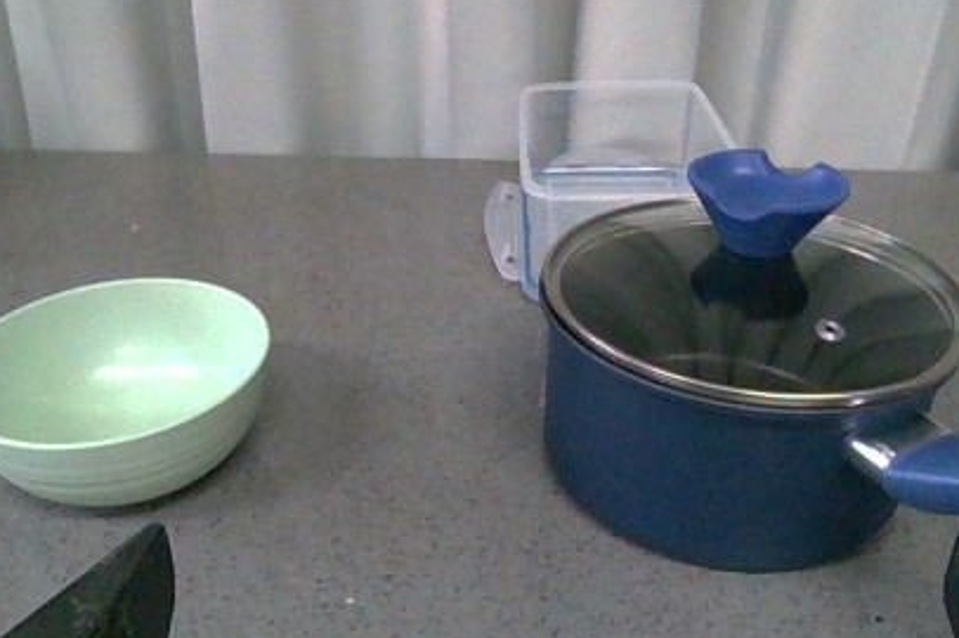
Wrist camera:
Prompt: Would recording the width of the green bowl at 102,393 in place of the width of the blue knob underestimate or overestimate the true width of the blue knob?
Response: overestimate

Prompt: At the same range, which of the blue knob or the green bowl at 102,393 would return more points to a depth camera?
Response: the green bowl

